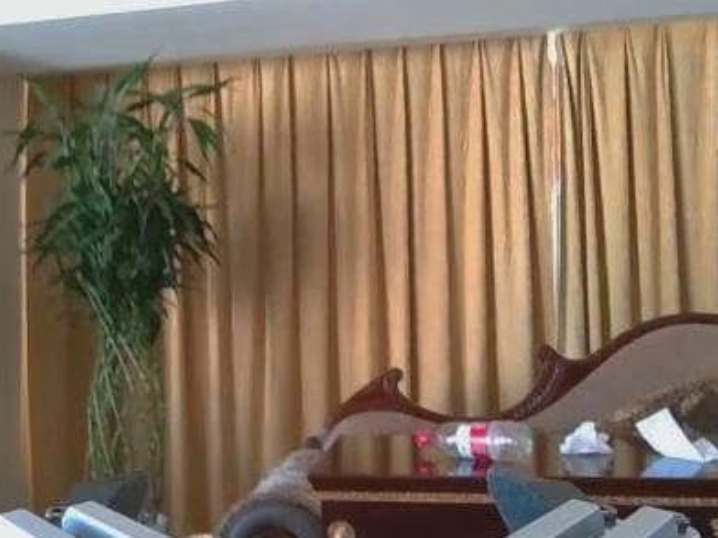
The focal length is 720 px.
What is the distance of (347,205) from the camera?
3382 millimetres

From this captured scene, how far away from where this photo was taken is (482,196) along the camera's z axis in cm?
334.2

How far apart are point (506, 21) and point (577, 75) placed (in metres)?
0.513

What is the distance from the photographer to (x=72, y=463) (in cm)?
336.6

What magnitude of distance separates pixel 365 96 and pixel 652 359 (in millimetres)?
1695

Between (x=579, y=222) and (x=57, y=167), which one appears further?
(x=579, y=222)

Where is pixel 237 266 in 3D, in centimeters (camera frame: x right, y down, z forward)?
(-57.9, -1.1, 338.6)

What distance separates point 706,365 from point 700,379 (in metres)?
0.175

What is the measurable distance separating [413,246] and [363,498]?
2258 mm

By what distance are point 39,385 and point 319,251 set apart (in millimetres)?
1518

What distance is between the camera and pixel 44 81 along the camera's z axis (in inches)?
136.07

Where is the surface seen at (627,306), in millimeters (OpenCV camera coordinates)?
(1167, 171, 3292)

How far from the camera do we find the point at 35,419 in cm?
334.8

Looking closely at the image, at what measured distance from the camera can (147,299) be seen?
2700mm

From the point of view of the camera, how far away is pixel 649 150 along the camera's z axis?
3347 millimetres

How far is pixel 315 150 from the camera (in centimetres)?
341.4

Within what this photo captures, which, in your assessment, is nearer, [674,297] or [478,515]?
[478,515]

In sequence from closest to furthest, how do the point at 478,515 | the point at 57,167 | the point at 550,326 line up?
1. the point at 478,515
2. the point at 57,167
3. the point at 550,326

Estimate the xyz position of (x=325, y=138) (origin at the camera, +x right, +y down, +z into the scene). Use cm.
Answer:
(-16.5, -60.6, 341.6)

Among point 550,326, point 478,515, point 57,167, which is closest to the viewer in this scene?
point 478,515

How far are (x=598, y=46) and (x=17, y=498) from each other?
10.951 feet

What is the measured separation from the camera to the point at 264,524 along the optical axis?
175.7cm

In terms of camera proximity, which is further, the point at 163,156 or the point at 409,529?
the point at 163,156
